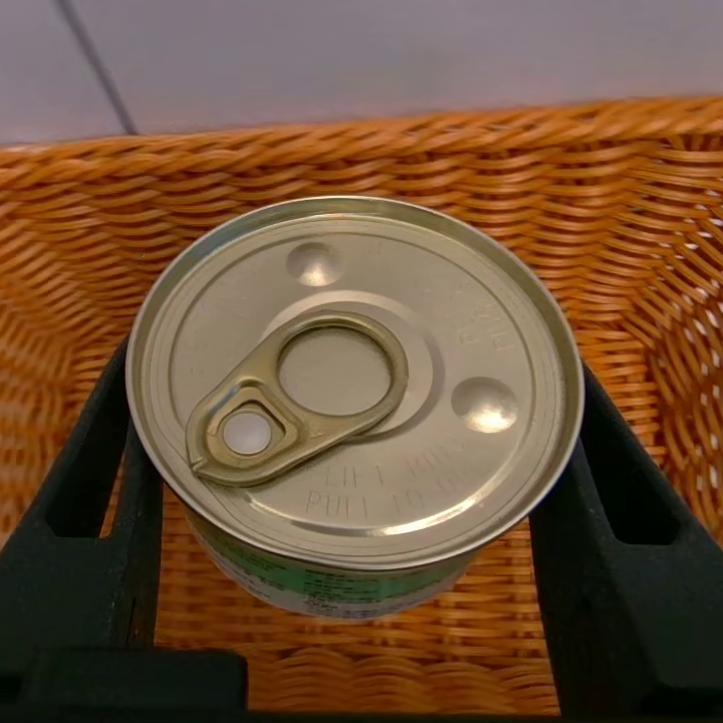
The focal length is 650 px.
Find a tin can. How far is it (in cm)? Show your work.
Position in the image: (355, 363)
Opposite edges: (179, 496), (542, 286)
Size in pixels = √((542 - 179)² + (496 - 286)²) = 419 px
Actual size ≈ 6.3 cm
Depth = focal length × actual size / size in pixels = 650 × 6.3 / 419 = 9.8 cm
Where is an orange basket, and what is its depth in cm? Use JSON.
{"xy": [699, 214], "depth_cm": 20.3}
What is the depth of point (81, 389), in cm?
26.7
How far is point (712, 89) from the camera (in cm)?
18.5
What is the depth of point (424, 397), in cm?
9.2
